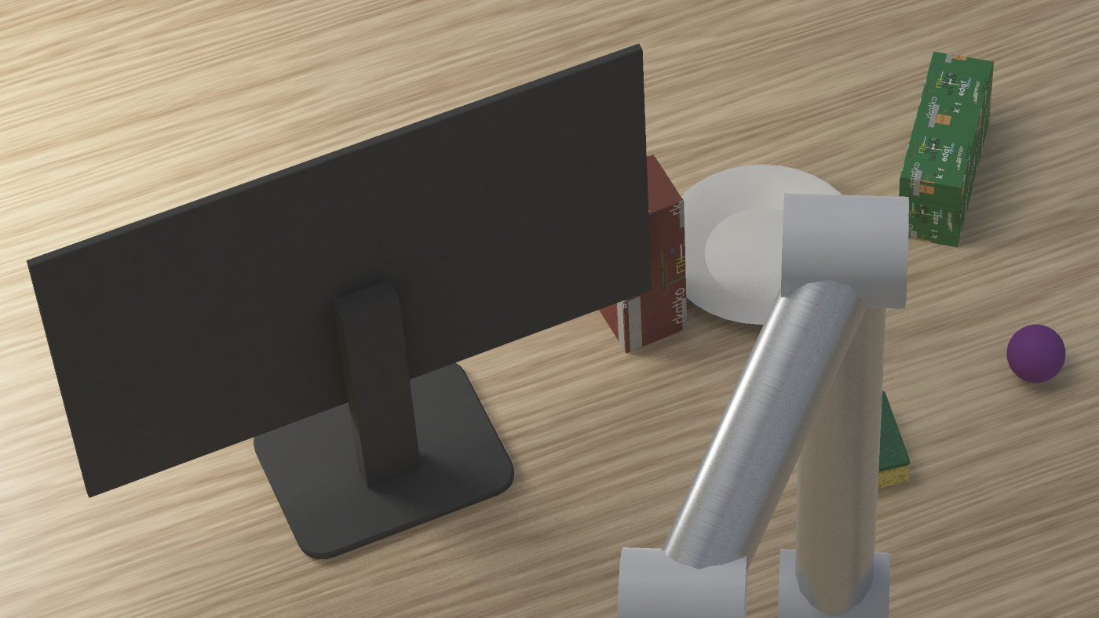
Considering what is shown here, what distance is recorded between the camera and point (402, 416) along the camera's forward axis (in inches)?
135.85

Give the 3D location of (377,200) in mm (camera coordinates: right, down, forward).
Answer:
(-151, -96, 3236)

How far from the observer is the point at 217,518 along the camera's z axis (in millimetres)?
3515

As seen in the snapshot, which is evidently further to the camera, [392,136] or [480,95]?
[480,95]

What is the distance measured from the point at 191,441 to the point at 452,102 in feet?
1.931

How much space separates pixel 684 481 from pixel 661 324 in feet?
0.566

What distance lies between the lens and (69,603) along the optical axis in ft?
11.368

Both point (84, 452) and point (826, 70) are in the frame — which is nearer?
point (84, 452)

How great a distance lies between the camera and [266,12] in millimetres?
3901

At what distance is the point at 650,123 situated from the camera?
12.421 feet

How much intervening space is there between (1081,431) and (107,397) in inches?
36.95

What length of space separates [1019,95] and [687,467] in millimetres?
574

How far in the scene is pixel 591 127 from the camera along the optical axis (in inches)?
129.20

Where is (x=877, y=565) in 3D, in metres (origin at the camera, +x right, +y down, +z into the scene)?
(0.284, 0.223, 3.188)

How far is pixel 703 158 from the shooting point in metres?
3.755

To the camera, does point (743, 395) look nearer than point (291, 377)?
Yes

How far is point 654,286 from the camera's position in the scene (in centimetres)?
354.7
